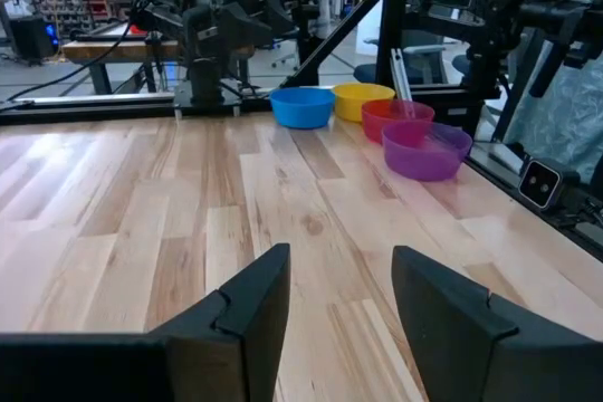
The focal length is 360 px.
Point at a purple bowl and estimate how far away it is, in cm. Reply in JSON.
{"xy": [426, 135], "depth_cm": 54.9}
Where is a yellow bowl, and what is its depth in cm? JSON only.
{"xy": [351, 99], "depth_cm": 64.9}
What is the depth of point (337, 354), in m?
0.251
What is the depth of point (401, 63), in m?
0.708
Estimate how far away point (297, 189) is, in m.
0.454
